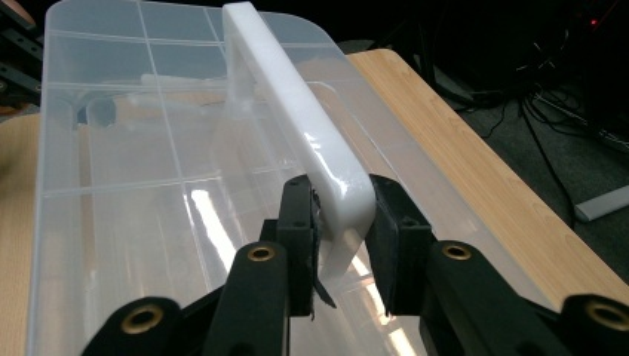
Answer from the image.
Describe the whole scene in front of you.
Your black gripper jaws are closed around the end of a white plastic handle, above a clear plastic container or lid on a light wooden table. Behind the table, the area is dark, with black cables lying on a dark floor.
For my depth test, please say which of the spot at 540,235 and the handle at pixel 327,174 is the farther object.
That's the spot at 540,235.
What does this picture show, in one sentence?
It shows your black two-fingered gripper holding a white handle over a clear plastic container or lid on a wooden table.
Between the spot at 381,233 and the spot at 468,80, which is further from where the shot was taken?
My answer is the spot at 468,80.
